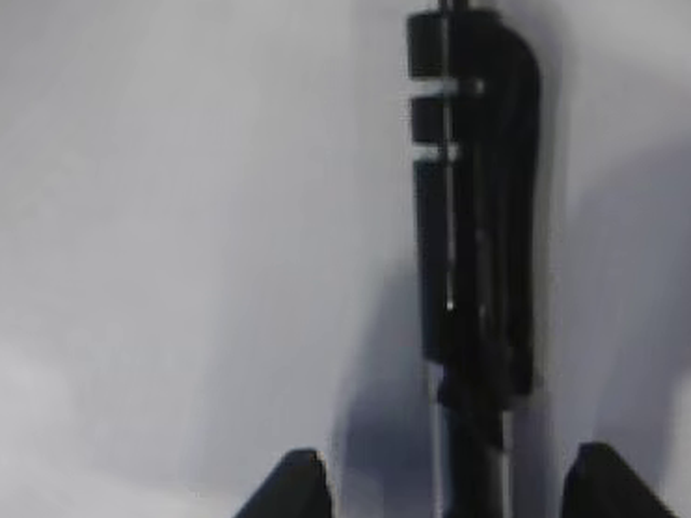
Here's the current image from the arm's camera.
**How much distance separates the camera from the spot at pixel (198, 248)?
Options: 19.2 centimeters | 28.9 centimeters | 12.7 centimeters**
12.7 centimeters

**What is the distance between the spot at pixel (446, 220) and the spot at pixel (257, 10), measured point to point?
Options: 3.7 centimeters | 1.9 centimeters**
3.7 centimeters

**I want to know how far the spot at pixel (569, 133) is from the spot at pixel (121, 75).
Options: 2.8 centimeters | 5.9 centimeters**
5.9 centimeters

